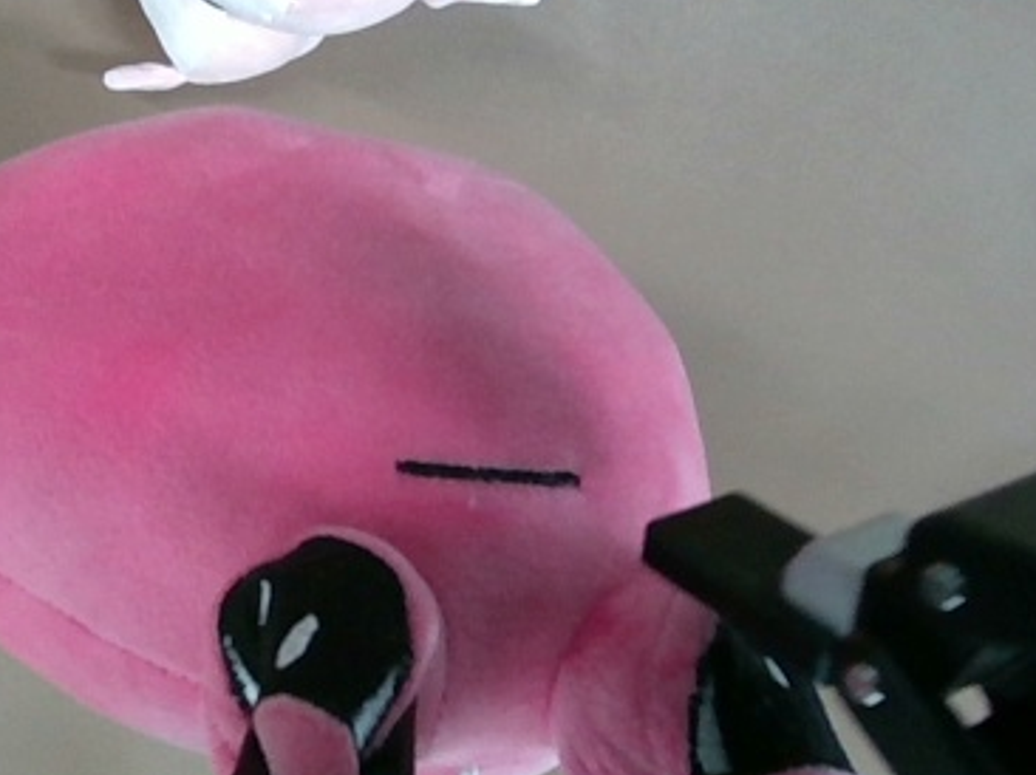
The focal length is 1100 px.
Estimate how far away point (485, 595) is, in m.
0.179
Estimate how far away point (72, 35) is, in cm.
46.9
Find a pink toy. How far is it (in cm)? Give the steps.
Pixel: (182, 349)
Edge pixels: (62, 687), (695, 417)
Apparent size = sqrt((695 - 62)^2 + (687 - 417)^2) = 688 px
Physical size: about 12.5 cm
Depth = focal length * physical size / apparent size = 1100 * 12.5 / 688 = 20.0 cm
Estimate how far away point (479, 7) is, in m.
0.509
